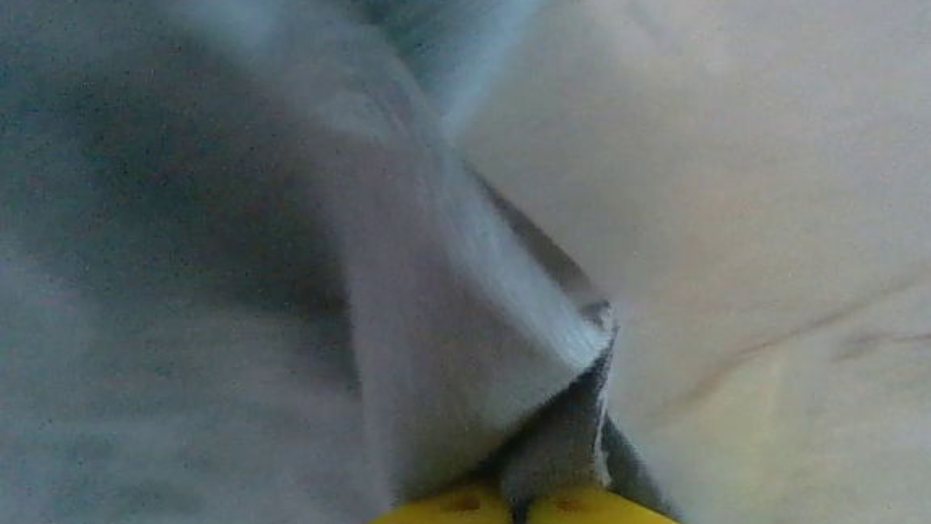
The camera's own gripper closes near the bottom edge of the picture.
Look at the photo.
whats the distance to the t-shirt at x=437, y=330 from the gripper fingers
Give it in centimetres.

About 3.3cm

